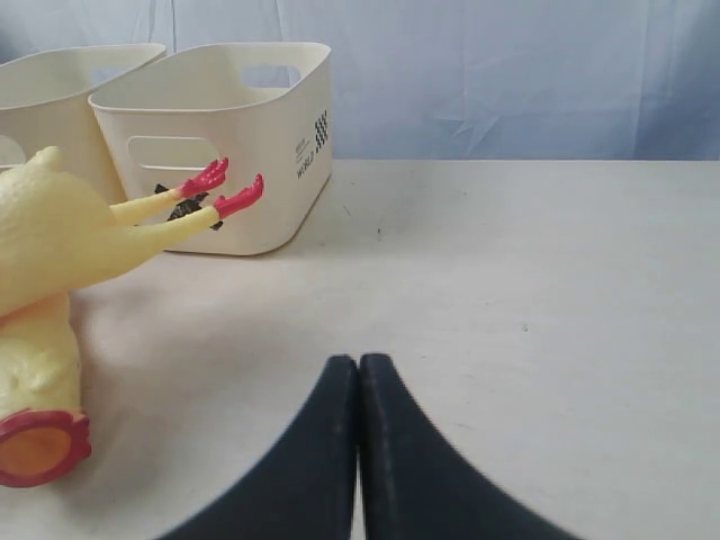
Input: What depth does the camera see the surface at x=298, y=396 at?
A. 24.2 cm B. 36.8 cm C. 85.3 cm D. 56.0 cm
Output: B.
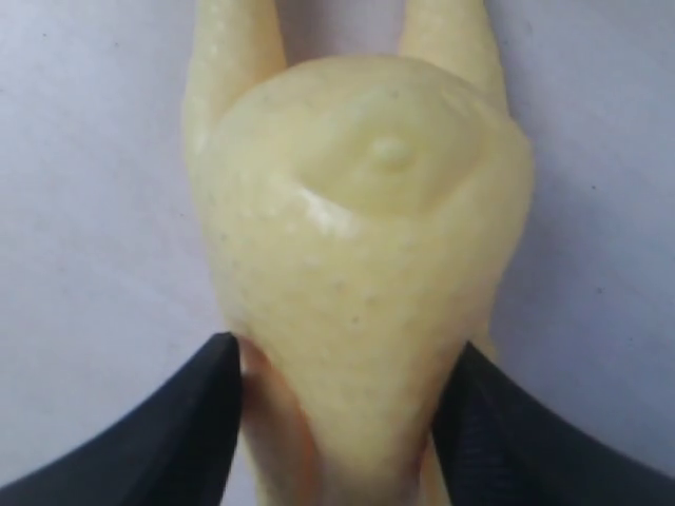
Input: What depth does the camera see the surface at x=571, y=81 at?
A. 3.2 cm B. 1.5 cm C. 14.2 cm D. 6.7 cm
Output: C.
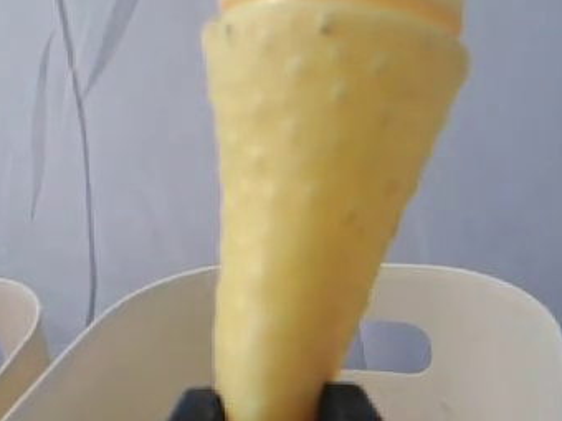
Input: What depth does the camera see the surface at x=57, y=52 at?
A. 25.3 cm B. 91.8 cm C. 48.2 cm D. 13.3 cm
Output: C.
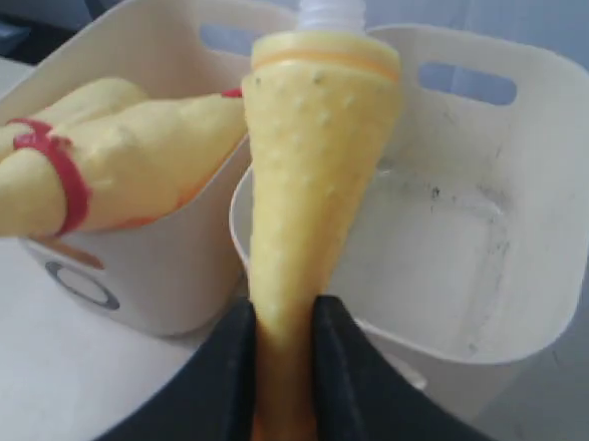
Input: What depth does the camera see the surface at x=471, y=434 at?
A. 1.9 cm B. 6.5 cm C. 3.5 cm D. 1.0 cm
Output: B.
